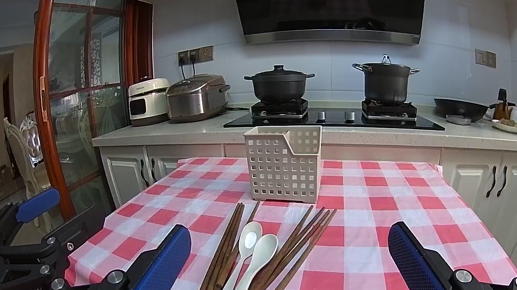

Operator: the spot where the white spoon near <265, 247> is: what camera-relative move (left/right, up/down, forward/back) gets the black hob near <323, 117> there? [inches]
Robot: 6.0 in left, then 11.1 in down, then 18.5 in back
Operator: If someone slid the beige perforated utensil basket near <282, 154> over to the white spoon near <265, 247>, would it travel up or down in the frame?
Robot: down
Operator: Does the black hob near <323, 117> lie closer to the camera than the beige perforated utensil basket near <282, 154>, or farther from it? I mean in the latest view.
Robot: farther
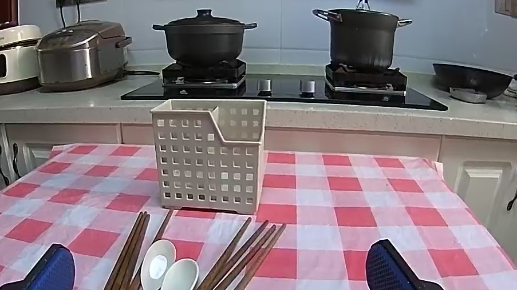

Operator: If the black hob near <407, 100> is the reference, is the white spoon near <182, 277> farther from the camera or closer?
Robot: closer
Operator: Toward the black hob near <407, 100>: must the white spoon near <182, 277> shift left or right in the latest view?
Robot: right
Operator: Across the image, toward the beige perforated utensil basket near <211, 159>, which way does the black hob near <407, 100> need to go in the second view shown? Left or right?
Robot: left
